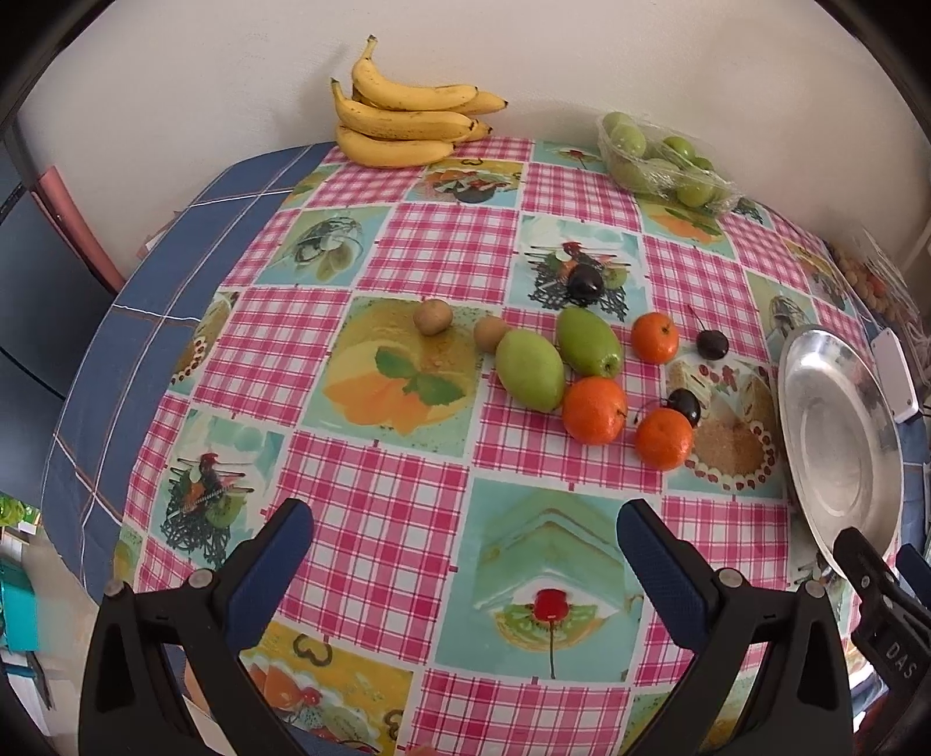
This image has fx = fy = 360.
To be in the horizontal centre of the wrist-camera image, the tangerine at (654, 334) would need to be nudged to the left.
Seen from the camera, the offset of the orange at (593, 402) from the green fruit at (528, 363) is 0.03 m to the right, 0.02 m down and 0.01 m back.
